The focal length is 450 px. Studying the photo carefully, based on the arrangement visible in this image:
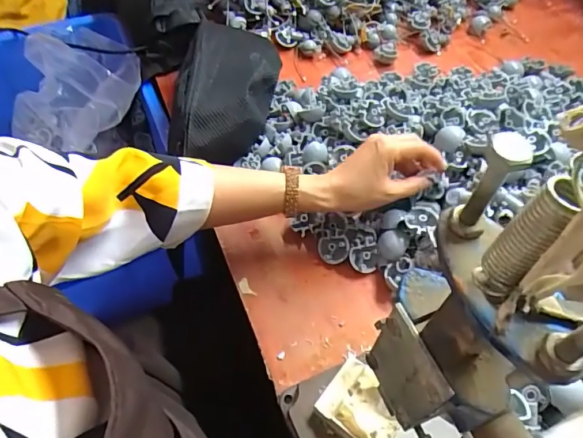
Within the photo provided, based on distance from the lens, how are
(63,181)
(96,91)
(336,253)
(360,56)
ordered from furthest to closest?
(360,56) > (96,91) > (336,253) > (63,181)

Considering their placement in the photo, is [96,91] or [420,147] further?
[96,91]

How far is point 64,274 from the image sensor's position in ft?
1.40

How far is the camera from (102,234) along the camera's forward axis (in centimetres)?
43.0

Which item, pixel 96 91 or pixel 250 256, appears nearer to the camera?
pixel 250 256

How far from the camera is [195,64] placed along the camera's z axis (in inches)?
24.71

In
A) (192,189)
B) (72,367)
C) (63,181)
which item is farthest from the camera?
(192,189)

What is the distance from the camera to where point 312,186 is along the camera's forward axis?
474 mm

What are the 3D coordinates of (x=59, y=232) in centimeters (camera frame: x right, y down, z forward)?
(-19.5, 1.1, 37.7)

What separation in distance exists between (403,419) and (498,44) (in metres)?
0.77

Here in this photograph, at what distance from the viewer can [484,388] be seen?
0.706 feet

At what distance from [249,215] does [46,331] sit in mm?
237

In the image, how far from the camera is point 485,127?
21.74 inches

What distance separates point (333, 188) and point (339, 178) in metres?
0.01

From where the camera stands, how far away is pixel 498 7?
86.1cm

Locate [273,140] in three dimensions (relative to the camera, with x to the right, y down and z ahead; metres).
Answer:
(-0.025, -0.109, 0.623)

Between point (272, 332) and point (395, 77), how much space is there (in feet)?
1.50

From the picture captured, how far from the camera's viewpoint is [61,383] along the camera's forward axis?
28.2cm

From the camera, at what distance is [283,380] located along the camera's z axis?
1.472 feet

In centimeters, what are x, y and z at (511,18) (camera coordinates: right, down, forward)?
(42.5, -38.6, 86.3)

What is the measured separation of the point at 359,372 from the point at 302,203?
6.91 inches

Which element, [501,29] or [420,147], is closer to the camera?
[420,147]

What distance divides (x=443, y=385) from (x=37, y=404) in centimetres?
23.3
